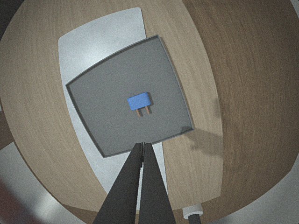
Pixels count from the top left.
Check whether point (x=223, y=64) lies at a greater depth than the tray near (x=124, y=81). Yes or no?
Yes
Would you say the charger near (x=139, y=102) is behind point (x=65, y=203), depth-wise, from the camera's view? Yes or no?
No
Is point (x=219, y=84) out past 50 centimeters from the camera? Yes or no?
Yes
